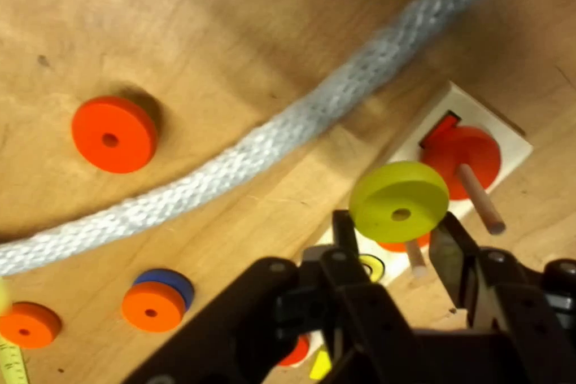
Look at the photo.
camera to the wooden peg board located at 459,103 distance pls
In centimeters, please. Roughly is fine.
19 centimeters
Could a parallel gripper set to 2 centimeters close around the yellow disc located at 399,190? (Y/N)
N
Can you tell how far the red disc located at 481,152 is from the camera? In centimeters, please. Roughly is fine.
19 centimeters
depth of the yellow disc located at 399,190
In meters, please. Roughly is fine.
0.15 meters
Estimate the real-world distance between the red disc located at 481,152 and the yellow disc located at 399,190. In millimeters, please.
65 millimeters
